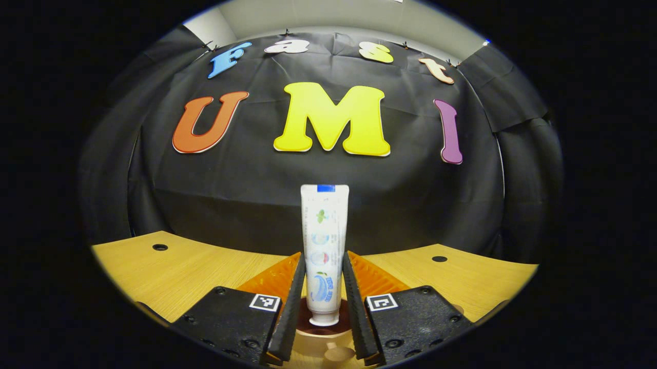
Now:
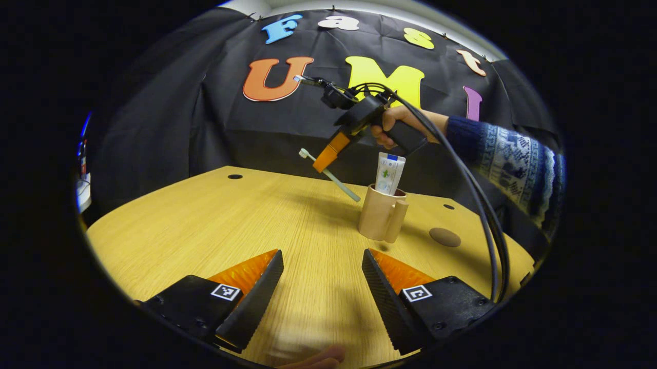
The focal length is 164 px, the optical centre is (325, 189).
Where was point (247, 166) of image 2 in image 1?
[180, 233]
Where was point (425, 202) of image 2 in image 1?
[408, 261]
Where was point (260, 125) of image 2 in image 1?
[185, 184]
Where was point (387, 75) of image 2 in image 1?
[336, 101]
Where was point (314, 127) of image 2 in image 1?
[242, 188]
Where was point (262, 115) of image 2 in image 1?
[186, 171]
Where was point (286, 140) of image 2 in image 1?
[211, 206]
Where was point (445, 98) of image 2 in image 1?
[414, 120]
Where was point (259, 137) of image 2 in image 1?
[185, 200]
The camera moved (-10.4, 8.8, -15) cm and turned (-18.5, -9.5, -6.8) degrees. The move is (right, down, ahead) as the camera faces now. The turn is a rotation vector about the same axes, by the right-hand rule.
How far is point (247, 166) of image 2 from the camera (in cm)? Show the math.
Match in image 1: (180, 233)
Lens distortion: too large to triangulate
Depth: about 60.9 cm
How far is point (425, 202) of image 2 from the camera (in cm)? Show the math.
Match in image 1: (408, 261)
Lens distortion: too large to triangulate
Depth: about 53.0 cm
